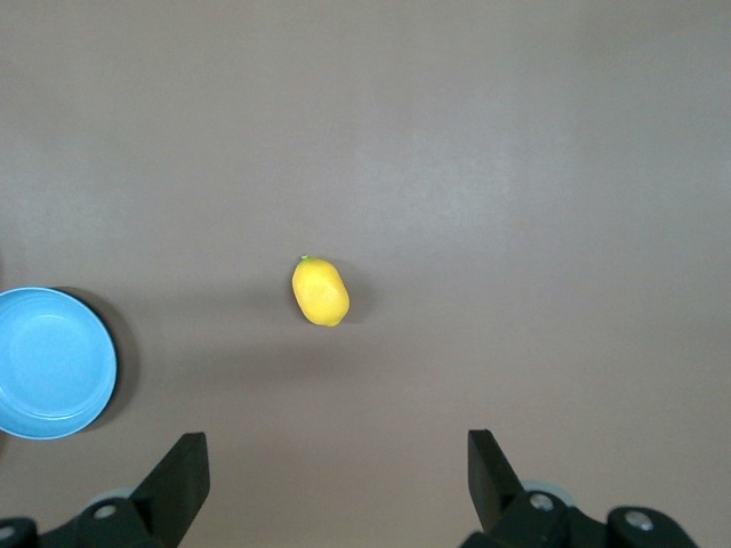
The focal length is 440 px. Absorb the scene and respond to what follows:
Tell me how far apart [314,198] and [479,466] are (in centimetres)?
46.2

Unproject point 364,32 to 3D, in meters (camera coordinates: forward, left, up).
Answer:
(0.538, 0.004, 0.298)

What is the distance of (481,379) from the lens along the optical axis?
578mm

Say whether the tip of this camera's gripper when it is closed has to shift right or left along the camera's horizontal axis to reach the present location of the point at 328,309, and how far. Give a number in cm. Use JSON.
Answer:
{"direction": "left", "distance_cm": 3.6}

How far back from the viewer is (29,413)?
1.860 feet

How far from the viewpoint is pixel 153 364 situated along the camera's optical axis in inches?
22.69

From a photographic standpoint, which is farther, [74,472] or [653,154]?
[74,472]

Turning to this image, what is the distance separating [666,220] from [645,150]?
0.094 m

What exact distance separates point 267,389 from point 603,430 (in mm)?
449

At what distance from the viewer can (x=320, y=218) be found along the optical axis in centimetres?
55.9

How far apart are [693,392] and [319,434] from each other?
19.63 inches

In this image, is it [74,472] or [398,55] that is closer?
[398,55]

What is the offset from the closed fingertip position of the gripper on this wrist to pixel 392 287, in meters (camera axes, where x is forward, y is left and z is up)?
(0.403, -0.041, 0.045)

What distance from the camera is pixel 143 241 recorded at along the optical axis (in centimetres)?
56.2

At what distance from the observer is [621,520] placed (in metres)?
0.096

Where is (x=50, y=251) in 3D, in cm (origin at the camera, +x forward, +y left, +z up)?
(56.2, 40.8, 3.1)

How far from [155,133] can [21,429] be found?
41.7 cm

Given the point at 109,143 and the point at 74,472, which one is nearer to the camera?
the point at 109,143

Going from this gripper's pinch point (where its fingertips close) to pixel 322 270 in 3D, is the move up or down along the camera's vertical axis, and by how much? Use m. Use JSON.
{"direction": "up", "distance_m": 0.067}

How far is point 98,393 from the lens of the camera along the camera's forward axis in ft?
1.840

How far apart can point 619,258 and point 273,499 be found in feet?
1.823

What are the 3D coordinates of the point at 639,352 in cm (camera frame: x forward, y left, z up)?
(57.4, -35.4, -10.0)

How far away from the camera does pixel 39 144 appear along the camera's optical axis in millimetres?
551

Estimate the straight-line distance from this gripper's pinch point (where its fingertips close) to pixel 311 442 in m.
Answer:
0.457

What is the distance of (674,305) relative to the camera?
56.8 centimetres
